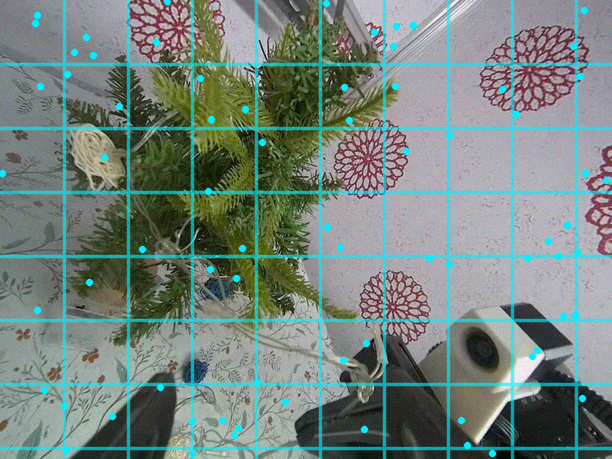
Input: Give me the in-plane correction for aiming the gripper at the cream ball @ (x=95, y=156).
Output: Left 4.9 in, then up 1.7 in.
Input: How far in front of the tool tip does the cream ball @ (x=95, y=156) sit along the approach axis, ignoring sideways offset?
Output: About 4.7 in.
